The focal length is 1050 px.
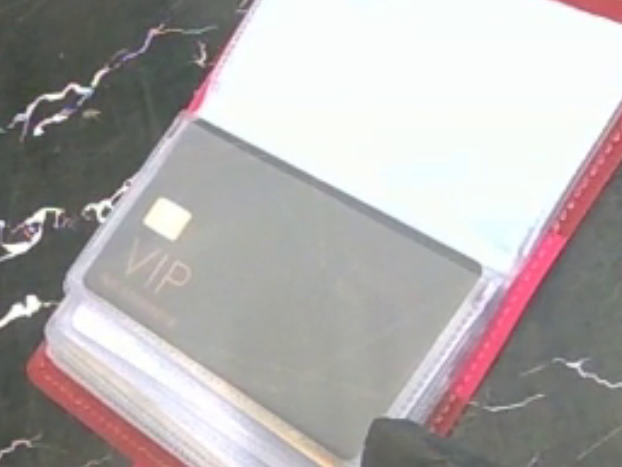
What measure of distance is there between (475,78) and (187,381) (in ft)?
0.324

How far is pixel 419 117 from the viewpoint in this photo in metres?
0.264

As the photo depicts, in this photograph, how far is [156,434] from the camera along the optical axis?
26.1 cm

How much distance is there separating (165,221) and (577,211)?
3.81 inches

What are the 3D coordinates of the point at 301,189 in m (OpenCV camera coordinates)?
(-0.004, -0.010, 0.264)

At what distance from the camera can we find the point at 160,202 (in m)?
0.272

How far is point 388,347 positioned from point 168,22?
0.404 ft

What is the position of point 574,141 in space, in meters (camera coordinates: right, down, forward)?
(0.057, -0.020, 0.253)

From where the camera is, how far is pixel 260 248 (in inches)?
10.26

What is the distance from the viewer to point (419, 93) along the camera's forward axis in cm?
26.6

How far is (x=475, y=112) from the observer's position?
0.261 meters

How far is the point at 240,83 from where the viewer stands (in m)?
0.281

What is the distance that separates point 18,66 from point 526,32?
0.496 feet

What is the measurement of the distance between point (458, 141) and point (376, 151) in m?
0.019

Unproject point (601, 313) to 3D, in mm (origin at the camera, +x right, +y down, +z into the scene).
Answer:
(63, 18, 253)

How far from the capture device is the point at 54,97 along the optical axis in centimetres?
31.4

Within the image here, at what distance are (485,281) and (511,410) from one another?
0.031 metres

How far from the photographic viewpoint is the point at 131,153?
0.301m
